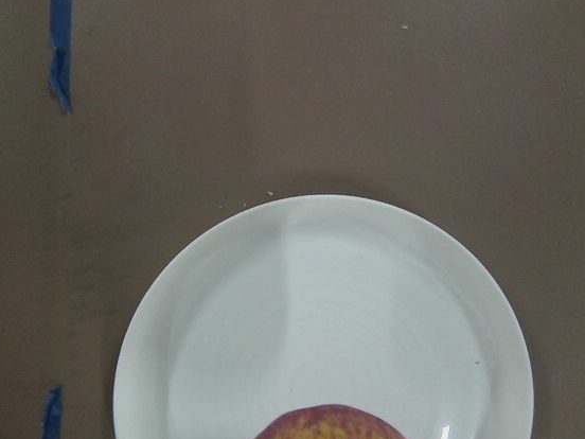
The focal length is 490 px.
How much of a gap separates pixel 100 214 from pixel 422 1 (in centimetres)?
19.9

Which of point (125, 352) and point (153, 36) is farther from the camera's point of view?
point (153, 36)

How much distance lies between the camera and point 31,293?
0.245 meters

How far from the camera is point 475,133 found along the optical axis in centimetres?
25.8

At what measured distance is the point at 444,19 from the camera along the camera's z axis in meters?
0.261

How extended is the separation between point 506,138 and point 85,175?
21.6cm

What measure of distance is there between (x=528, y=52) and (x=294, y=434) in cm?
22.4

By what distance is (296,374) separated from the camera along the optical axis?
24.2cm

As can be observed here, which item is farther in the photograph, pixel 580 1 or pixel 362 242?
pixel 580 1

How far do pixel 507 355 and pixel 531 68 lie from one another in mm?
149

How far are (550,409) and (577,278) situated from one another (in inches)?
2.74

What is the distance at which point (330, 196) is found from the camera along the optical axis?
0.232m

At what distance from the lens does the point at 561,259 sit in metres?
0.256

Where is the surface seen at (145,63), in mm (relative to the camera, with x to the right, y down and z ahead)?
(-75, -79, 253)

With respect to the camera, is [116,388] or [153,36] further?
[153,36]

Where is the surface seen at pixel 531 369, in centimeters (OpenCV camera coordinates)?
(11.7, 7.3, 23.9)

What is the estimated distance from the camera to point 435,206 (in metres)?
0.256

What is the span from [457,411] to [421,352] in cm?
3.4

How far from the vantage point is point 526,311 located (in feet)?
0.836

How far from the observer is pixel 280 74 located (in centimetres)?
25.5

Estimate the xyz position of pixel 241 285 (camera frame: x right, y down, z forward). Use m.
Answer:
(-0.025, 0.033, 0.242)
